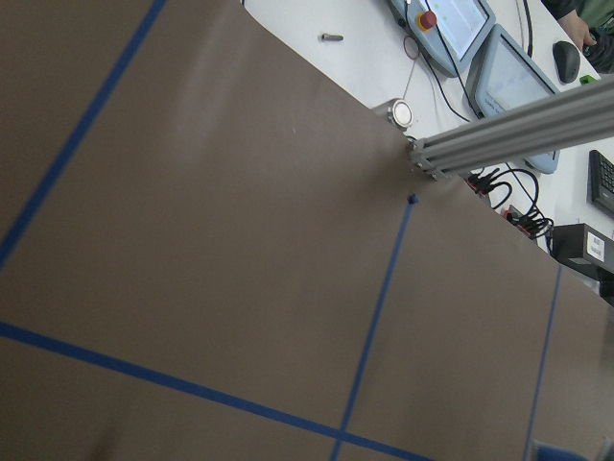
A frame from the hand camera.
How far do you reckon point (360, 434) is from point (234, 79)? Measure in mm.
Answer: 440 mm
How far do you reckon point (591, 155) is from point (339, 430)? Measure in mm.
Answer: 1024 mm
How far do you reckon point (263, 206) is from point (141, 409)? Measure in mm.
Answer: 233 mm
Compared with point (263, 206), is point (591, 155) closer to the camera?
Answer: no
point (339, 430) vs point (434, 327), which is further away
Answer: point (434, 327)
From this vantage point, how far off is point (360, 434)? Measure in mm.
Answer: 542 mm
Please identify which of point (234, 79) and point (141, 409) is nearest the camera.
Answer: point (141, 409)
